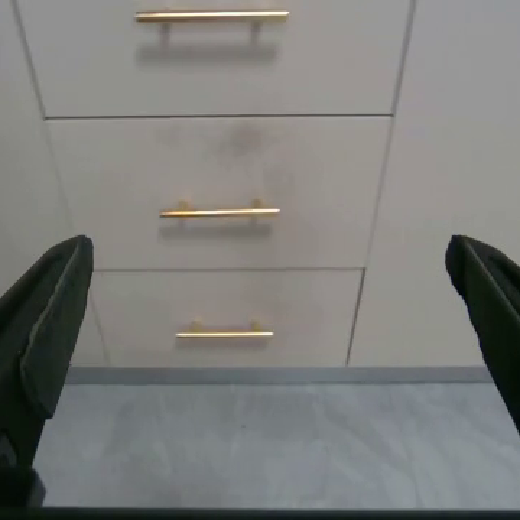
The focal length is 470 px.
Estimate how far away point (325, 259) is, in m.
0.65
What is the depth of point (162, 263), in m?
0.66
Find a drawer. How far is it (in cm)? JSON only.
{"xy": [312, 64], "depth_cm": 49.3}
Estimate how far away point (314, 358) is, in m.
0.77
